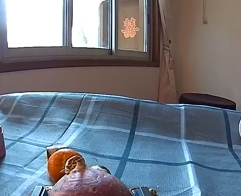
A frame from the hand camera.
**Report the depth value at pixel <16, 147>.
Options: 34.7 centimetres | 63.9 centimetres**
34.7 centimetres

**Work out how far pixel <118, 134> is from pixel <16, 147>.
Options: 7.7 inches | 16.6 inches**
7.7 inches

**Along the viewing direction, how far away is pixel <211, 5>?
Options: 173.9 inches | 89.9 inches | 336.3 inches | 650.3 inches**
89.9 inches

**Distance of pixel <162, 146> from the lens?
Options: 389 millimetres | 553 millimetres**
389 millimetres

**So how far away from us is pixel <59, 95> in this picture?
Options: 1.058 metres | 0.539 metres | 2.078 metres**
0.539 metres

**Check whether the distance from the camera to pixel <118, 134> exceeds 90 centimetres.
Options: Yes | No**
No

